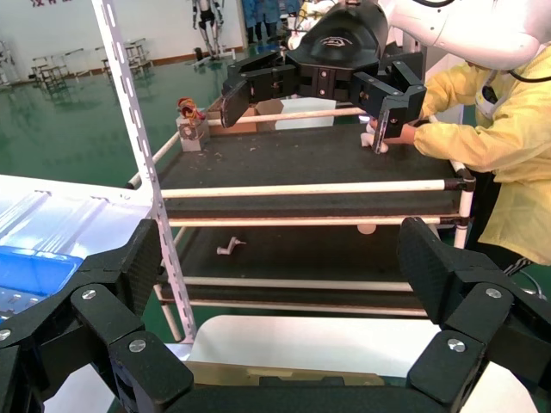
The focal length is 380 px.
**Question:** Which is the far one, the point at column 458, row 172 or the point at column 200, row 245?
[1] the point at column 458, row 172
[2] the point at column 200, row 245
**Answer:** 2

**Question:** is the point at column 529, row 199 nearer to camera compared to the point at column 338, row 149
[1] Yes
[2] No
**Answer:** 1

**Question:** distance camera the point at column 320, row 298
[1] 4.4 feet
[2] 2.2 feet
[3] 3.1 feet
[4] 1.5 feet
**Answer:** 1

**Question:** Tell me if the point at column 508, row 183 is beyond 6 feet from the camera.
[1] No
[2] Yes
**Answer:** 1

